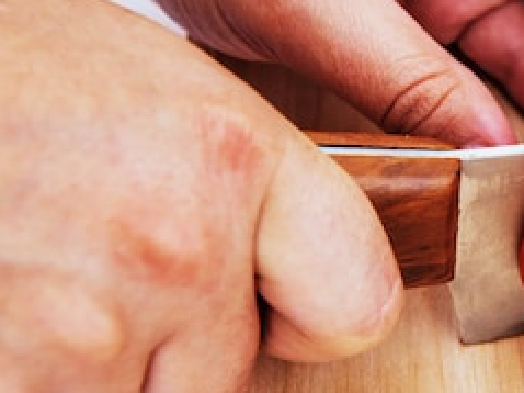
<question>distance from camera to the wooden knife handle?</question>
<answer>about 43.7cm</answer>
